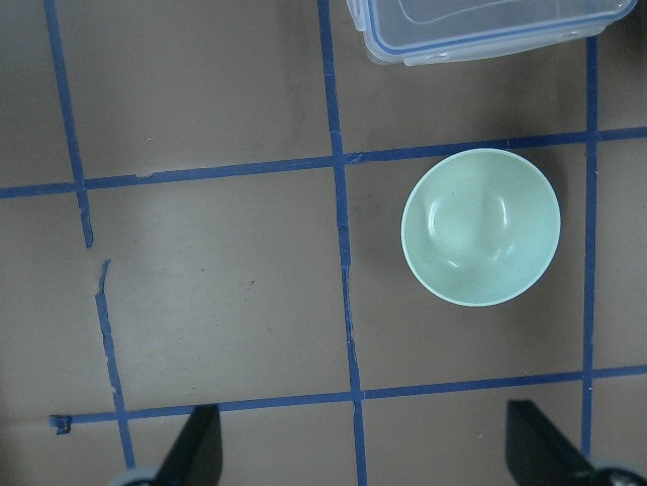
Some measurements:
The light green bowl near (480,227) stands 5 cm high.
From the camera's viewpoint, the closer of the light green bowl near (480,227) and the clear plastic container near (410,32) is the clear plastic container.
